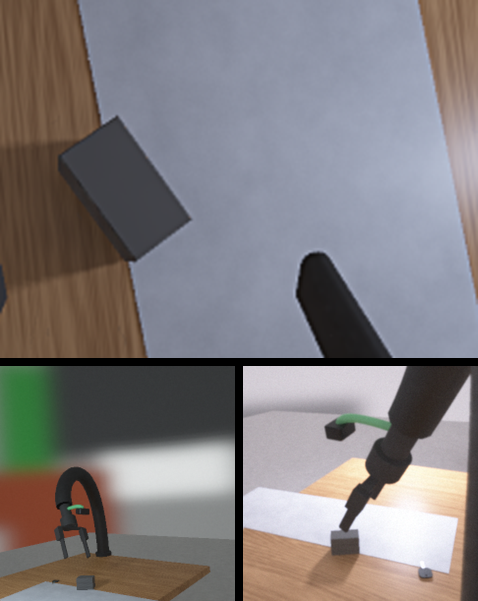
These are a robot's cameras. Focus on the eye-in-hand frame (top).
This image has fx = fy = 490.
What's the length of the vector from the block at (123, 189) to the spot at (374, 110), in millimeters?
179 millimetres
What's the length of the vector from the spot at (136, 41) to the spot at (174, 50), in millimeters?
23 millimetres
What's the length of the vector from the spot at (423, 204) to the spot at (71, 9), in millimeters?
245 millimetres
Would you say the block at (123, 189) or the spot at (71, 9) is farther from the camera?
the spot at (71, 9)
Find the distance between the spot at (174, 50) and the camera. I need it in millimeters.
290 millimetres
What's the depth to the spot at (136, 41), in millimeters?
283 millimetres
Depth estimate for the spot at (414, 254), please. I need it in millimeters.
327 millimetres
